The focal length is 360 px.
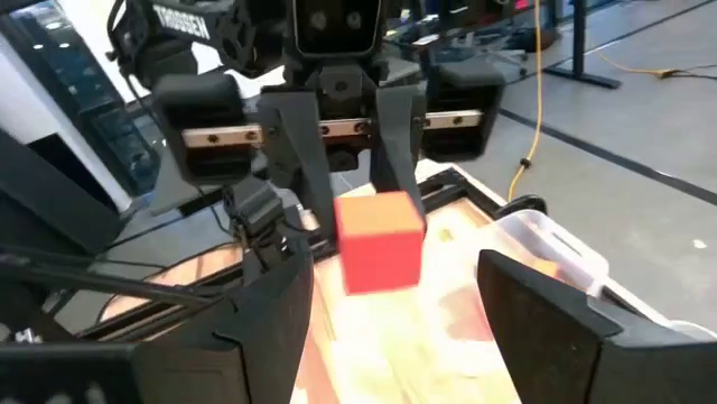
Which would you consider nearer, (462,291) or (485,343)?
(485,343)

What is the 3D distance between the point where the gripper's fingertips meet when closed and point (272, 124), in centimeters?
11.3

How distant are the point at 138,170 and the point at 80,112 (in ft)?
2.07

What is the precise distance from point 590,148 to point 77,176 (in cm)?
381.8

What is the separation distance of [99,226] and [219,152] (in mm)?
3308

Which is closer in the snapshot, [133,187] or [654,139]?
[654,139]

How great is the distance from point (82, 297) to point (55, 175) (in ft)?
3.30

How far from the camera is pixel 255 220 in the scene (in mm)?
575

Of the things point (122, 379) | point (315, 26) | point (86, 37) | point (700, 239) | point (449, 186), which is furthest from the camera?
point (86, 37)

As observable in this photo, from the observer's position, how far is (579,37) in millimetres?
3086

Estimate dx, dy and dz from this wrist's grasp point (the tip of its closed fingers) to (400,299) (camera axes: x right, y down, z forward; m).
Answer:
(0.041, 0.122, 0.424)

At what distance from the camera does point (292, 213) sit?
71.9cm

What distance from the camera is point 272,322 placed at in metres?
0.07

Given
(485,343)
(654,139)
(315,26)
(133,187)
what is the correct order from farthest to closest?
(133,187), (654,139), (485,343), (315,26)

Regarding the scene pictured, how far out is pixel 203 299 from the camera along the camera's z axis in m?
0.61

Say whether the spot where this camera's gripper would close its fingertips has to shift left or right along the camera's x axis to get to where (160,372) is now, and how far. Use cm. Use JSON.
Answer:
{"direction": "left", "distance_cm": 3.4}

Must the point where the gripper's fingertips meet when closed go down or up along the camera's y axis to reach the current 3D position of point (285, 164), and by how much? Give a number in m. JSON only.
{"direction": "up", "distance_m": 0.039}

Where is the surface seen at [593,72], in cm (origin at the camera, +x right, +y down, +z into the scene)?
(202.6, -116.3, 319.4)

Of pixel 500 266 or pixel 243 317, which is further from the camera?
pixel 500 266

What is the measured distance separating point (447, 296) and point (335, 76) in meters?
0.40

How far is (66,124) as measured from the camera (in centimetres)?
286.4

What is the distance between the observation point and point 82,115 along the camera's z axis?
3.01m

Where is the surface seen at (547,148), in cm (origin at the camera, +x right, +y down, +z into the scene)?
(122.2, -36.7, 242.4)

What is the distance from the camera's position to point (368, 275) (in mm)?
139

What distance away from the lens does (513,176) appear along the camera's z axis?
2263 millimetres

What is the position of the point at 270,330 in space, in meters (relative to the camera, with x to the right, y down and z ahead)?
(-0.019, 0.025, 0.072)

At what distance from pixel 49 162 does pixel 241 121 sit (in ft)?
11.30
